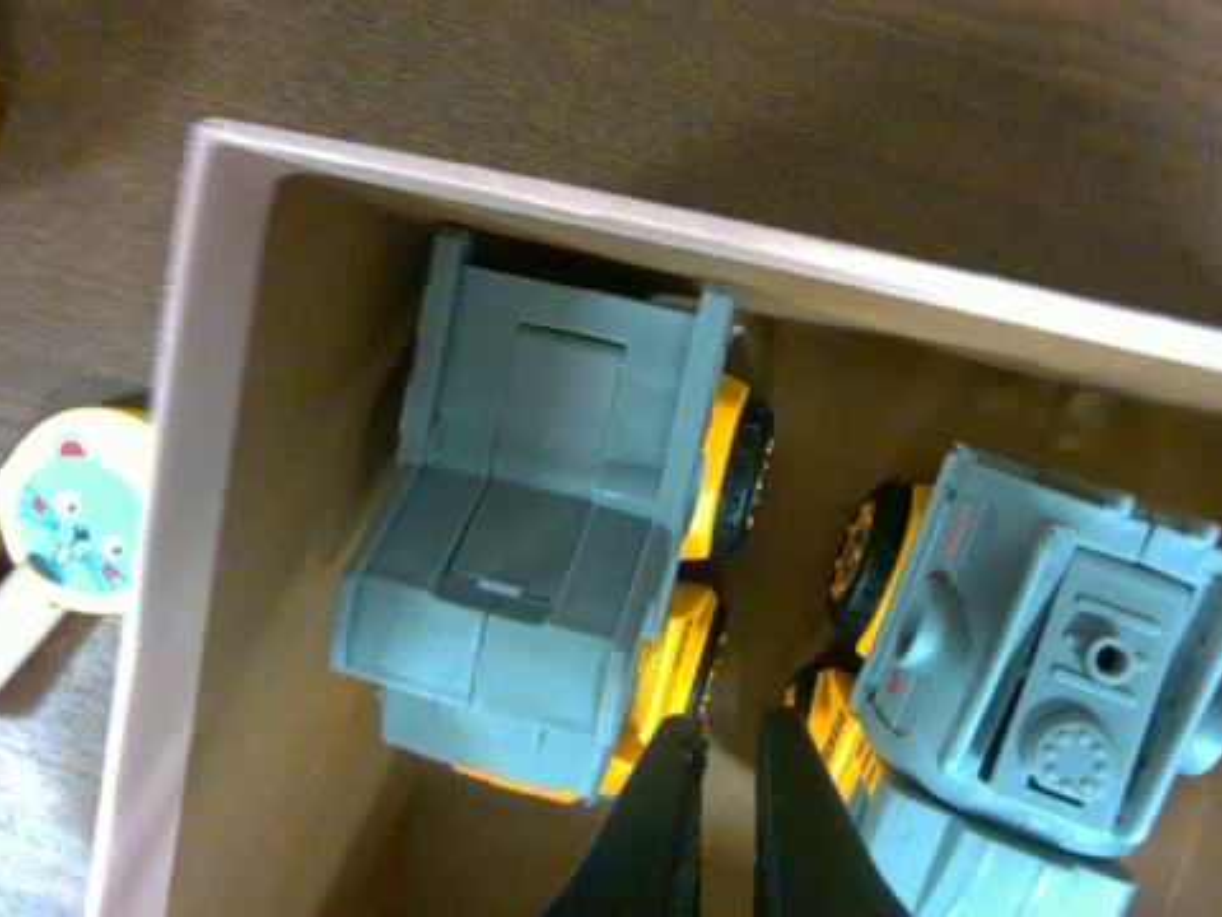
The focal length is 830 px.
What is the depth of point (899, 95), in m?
0.179
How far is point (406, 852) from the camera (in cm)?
20.7
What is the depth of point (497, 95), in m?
0.189
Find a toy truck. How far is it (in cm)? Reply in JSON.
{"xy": [586, 436], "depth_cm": 12.8}
